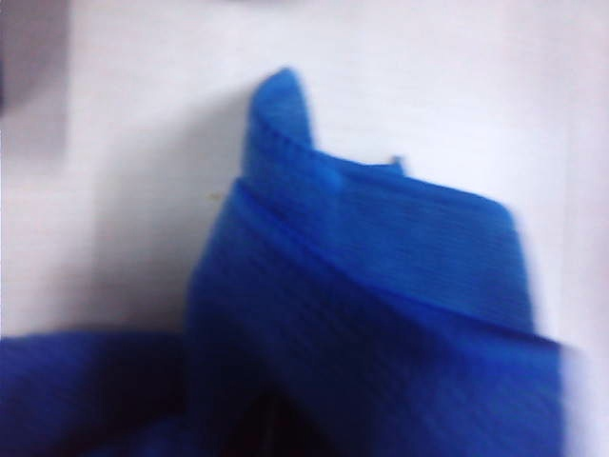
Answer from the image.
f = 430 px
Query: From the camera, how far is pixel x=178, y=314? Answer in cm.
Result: 12.1 centimetres
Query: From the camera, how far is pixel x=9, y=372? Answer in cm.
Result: 9.1 centimetres
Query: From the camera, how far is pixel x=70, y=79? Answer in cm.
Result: 10.3 centimetres
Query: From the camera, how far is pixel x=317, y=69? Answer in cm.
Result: 14.7 centimetres
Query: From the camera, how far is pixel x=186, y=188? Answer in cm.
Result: 12.1 centimetres
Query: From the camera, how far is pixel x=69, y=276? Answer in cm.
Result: 10.5 centimetres
